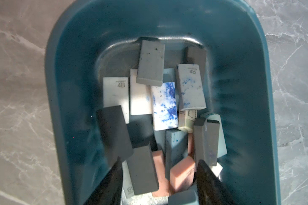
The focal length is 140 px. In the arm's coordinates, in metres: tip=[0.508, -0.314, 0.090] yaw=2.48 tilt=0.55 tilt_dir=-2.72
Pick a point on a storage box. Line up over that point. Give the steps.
Storage box: at (243, 95)
Where the gripper would land: (149, 145)
Error right in the picture ≈ 0.093 m
Error up in the picture ≈ 0.043 m
Picture right, in the arm's axes = (cos(yaw), sin(yaw)) = (cos(2.48), sin(2.48)) = (-0.789, 0.614)
Picture up, in the arm's axes = (-sin(yaw), cos(yaw)) = (-0.614, -0.789)
Move = error right × picture right + error up × picture up = 0.093 × (-0.789, 0.614) + 0.043 × (-0.614, -0.789) = (-0.100, 0.023) m
New position = tip + move = (0.508, -0.314) + (-0.100, 0.023) = (0.408, -0.291) m
Distance to move = √((-0.100)² + 0.023²) = 0.103 m
Lined up before moving (within 0.02 m)? 0.103 ≥ 0.02, so no
